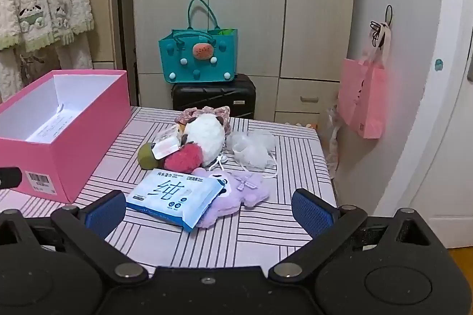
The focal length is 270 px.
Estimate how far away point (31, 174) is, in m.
0.329
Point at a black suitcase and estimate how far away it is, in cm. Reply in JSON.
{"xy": [236, 94], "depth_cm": 110.2}
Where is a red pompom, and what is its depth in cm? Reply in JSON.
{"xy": [184, 161], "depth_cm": 38.9}
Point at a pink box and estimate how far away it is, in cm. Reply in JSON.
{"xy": [60, 109], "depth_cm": 59.3}
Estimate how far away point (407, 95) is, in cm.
68.7
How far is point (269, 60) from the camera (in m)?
1.242
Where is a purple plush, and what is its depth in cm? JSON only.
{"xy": [242, 187], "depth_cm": 35.9}
